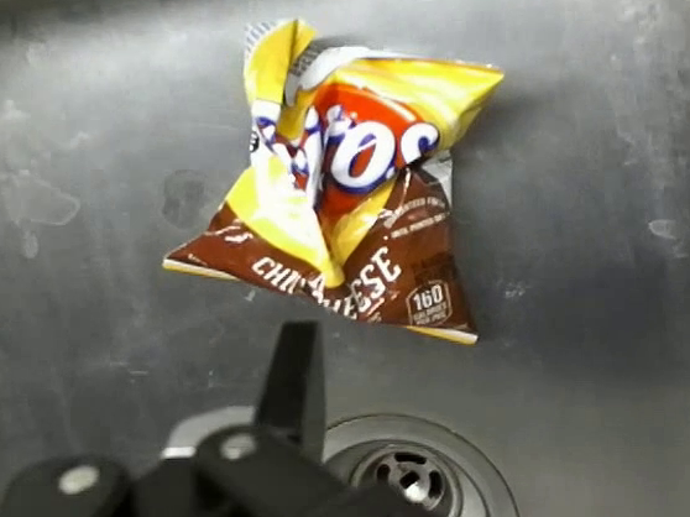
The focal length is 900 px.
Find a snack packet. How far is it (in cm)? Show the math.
Position in the image: (329, 231)
Opposite edges: (319, 302), (380, 51)
Span in pixels = √((380 − 319)² + (302 − 51)²) = 258 px
Physical span ≈ 9.4 cm
Depth = focal length × physical span ÷ span in pixels = 900 × 9.4 ÷ 258 = 32.8 cm
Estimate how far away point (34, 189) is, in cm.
38.5
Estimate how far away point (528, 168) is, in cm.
35.7
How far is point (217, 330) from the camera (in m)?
0.392
